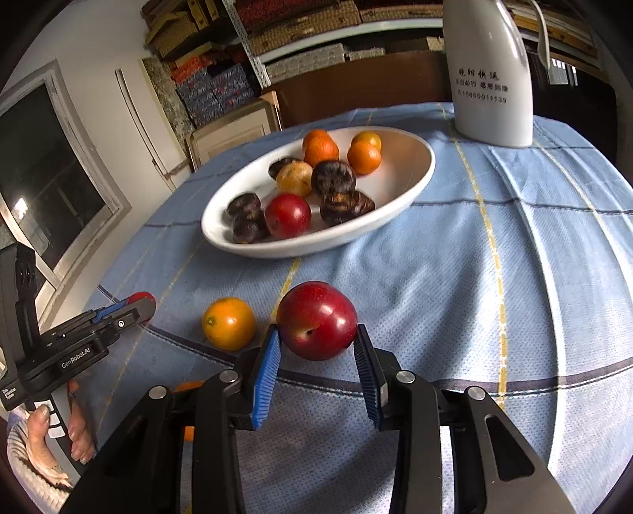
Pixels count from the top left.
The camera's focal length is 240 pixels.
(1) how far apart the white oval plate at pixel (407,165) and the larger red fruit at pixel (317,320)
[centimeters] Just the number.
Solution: 20.6
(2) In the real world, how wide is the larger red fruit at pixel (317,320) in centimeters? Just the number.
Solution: 3.9
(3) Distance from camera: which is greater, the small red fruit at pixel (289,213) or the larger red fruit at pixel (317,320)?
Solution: small red fruit
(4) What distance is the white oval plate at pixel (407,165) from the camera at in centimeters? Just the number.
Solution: 23.2
